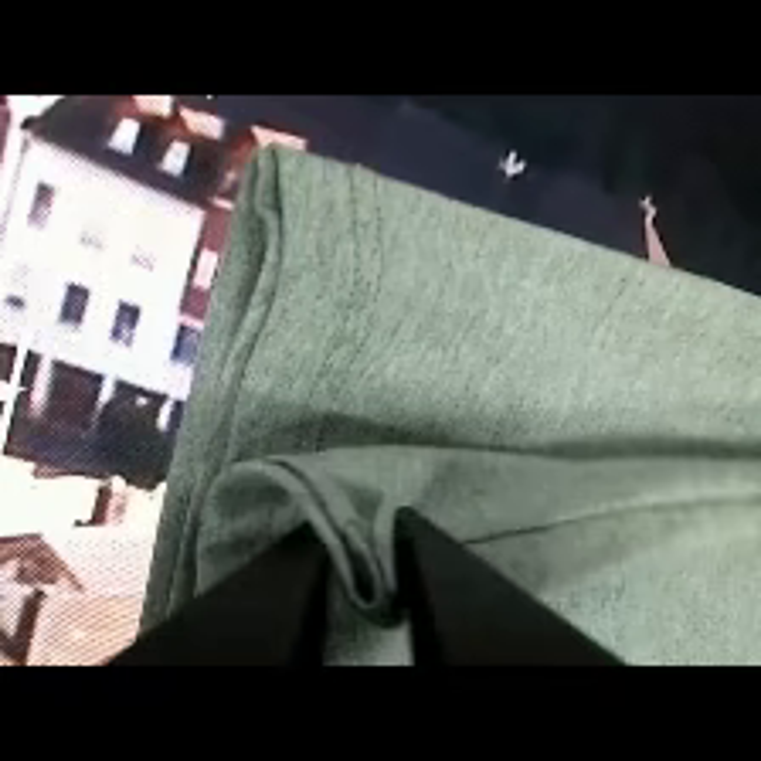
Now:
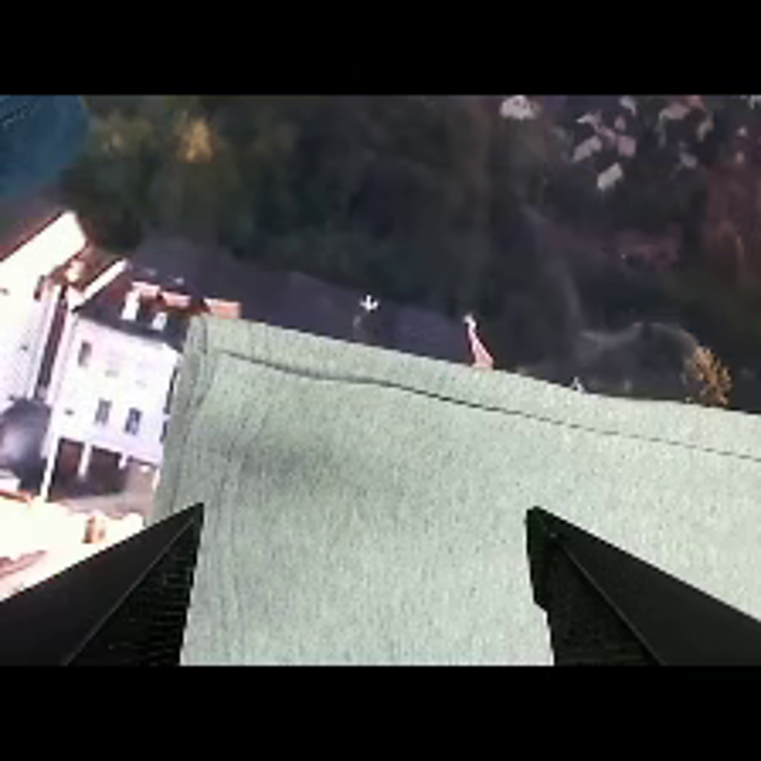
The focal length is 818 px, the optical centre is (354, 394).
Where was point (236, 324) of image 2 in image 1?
[300, 174]
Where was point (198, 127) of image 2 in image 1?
out of view
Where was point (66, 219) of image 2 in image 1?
out of view
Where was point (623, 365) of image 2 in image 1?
out of view
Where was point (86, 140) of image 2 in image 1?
out of view
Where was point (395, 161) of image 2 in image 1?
out of view
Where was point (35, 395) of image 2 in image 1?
out of view
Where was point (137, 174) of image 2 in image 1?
out of view
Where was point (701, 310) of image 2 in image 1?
out of view
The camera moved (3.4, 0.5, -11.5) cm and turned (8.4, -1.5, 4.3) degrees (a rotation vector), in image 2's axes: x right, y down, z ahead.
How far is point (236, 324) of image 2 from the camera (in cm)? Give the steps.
Same point in image 1: (300, 174)
Lens distortion: small
Corrected for the turn = (300, 174) rotated by (-8.4, 1.5, -4.3) degrees = (311, 302)
Shift in x = 311 - 236 = 75 px
Pixels from centre = 311 - 354 = -43 px
Depth = (focal length * move right - pixels from centre * move ahead) / shift = (818 * 3.4 - (-43) * (-11.5)) / 75 = (2781.2 - 494.5) / 75 = 2286.7 / 75 = 30.5 cm
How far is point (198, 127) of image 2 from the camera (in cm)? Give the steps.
Same point in image 1: out of view, so can't triangulate
Estimated depth ~ 30.0 cm
